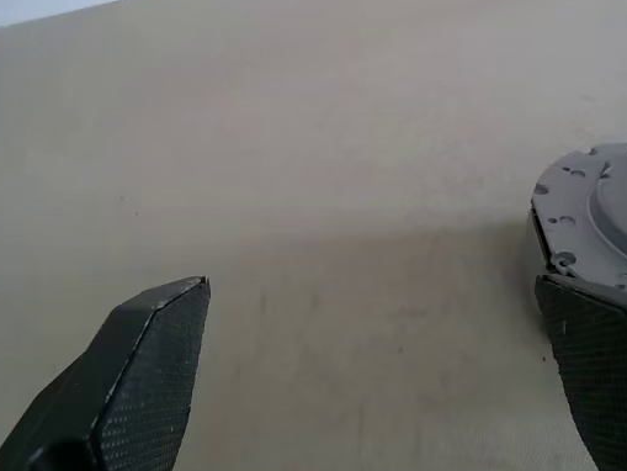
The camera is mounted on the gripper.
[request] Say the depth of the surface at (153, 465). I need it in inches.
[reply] Approximately 2.8 in
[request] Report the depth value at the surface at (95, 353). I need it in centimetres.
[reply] Approximately 6.8 cm
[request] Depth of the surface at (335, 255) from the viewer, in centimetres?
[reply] Approximately 21.2 cm
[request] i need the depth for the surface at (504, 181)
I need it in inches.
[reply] Approximately 9.4 in
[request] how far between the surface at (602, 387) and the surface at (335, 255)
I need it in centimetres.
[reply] Approximately 14.1 cm
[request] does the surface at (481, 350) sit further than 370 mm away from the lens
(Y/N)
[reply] N
